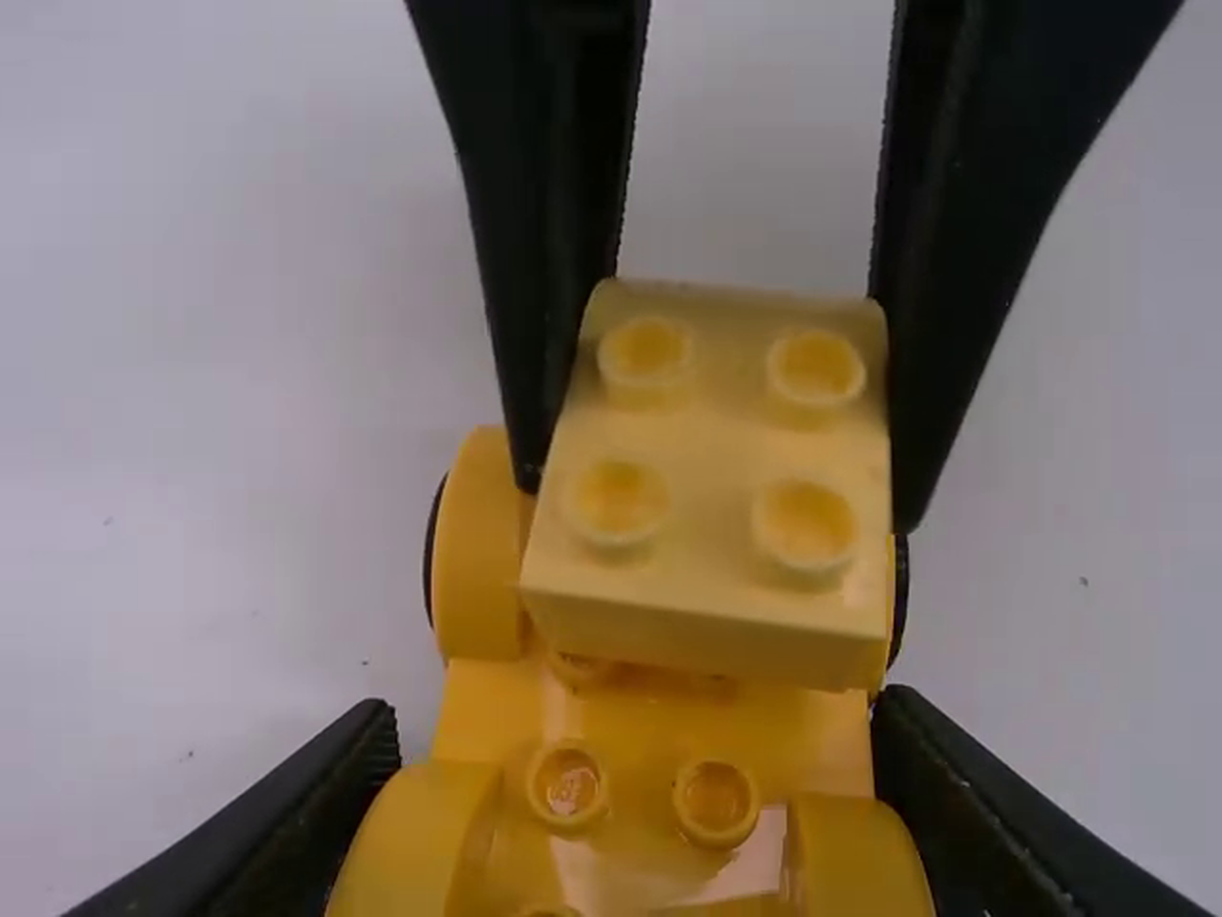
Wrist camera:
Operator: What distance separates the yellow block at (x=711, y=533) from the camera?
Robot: 6.8 cm
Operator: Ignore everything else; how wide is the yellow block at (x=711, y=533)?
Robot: 3.2 cm
